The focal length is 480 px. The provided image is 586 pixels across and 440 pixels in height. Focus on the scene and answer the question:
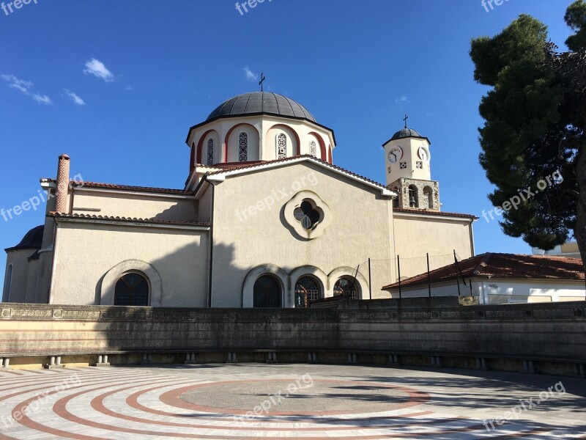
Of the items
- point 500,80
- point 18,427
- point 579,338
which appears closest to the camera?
point 18,427

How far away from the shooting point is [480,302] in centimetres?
1827

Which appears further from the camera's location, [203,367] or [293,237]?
[293,237]

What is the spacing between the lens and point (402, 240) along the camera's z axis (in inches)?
1107

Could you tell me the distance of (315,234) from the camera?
24.1m

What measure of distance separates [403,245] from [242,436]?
22.6m

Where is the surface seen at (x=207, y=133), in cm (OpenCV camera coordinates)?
(-543, -547, 3061)

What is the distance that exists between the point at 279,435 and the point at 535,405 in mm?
5422

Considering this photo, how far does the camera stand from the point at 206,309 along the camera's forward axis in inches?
739

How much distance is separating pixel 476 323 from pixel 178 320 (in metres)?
10.8

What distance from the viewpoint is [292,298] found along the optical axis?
2297 centimetres

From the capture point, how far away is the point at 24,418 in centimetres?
771

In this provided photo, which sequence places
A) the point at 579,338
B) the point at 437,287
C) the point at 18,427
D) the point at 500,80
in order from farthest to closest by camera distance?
the point at 437,287 → the point at 500,80 → the point at 579,338 → the point at 18,427

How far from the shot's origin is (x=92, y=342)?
56.6 feet

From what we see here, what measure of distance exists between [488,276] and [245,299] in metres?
10.5

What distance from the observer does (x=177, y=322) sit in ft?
60.4

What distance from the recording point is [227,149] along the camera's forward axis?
2942cm

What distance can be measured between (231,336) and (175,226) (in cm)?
605

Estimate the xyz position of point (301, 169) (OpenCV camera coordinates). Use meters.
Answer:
(0.44, -2.64, 25.30)

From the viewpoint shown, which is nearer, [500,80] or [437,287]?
[500,80]

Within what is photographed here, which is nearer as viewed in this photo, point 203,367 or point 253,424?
point 253,424

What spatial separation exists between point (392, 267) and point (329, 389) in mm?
14381

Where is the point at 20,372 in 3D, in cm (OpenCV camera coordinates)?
(-833, 465, 1474)
